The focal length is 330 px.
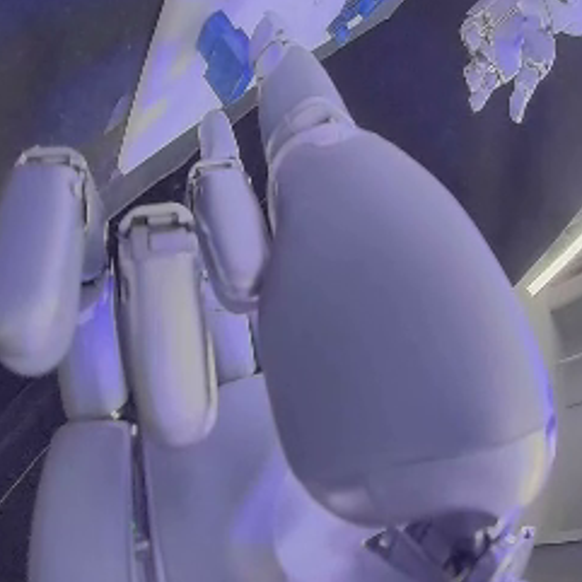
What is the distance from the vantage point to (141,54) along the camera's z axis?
0.10m

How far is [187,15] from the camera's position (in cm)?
9.1

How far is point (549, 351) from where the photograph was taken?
2.14m

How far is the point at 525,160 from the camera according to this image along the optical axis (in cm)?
98.8

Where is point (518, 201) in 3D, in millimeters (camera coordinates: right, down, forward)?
(891, -231, 1069)

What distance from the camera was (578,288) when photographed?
2.08 metres

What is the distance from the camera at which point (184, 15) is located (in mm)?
90

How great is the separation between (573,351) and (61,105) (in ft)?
10.54

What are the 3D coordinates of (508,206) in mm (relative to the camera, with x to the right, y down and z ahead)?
(850, -220, 1083)

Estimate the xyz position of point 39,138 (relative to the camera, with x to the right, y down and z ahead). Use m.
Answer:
(-0.086, -0.035, 0.086)

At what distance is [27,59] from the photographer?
57 millimetres

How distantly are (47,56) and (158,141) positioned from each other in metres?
0.12

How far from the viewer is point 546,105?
87.6cm

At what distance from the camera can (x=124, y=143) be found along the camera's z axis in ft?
0.48

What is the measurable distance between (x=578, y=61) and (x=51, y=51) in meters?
1.45

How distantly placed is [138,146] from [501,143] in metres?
1.22
